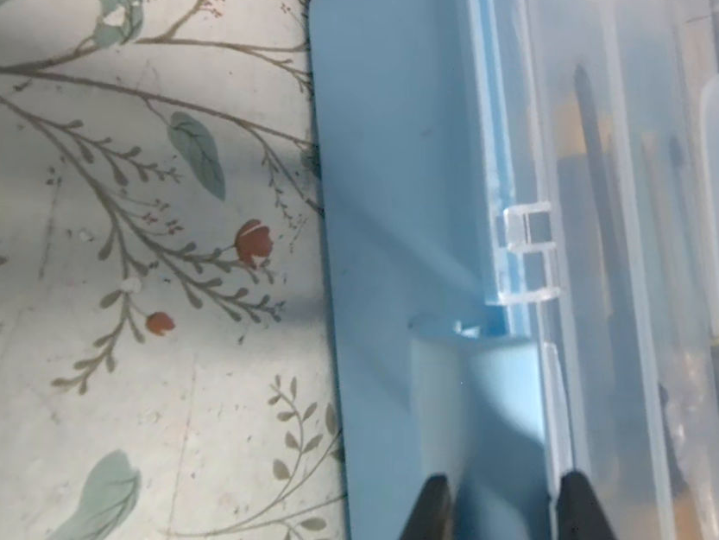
Q: Range to the tool kit box located at 391,157?
[A] 16.0cm [B] 25.6cm [C] 41.1cm
A: [A]
Q: Give me the range from the camera to the blue latch located at 495,401.
[A] 4.1cm [B] 9.3cm [C] 14.1cm [D] 6.1cm
A: [B]
Q: How far away from the viewer does point 45,528 sit?
[A] 5.2cm [B] 8.6cm [C] 14.2cm [D] 3.2cm
A: [C]
Q: Determine the distance from point 45,528 to the blue latch located at 495,401.
[A] 21.4cm [B] 9.8cm [C] 46.8cm
A: [B]
Q: How far off is point 280,75 from whoever took this picture?
[A] 33.3cm [B] 60.9cm [C] 9.9cm [D] 18.2cm
A: [D]
Q: What's the depth to point 167,201?
[A] 7.2cm [B] 1.5cm [C] 15.9cm [D] 3.3cm
A: [C]
Q: What's the depth of point 304,138 in this frame?
[A] 37.5cm [B] 18.7cm [C] 75.4cm [D] 151.6cm
A: [B]
